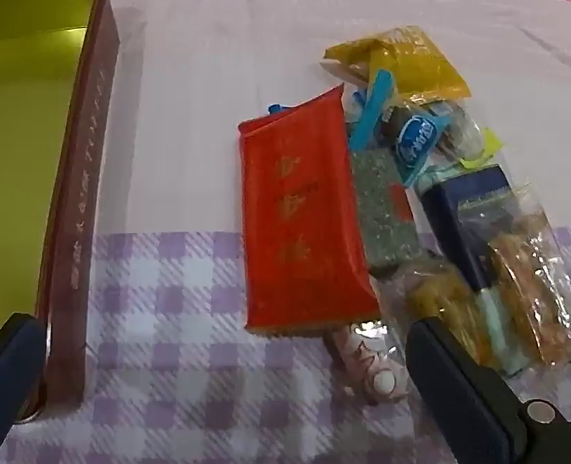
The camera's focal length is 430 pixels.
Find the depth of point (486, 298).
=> approximately 7.6 in
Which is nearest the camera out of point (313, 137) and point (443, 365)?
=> point (443, 365)
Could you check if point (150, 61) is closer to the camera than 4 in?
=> no
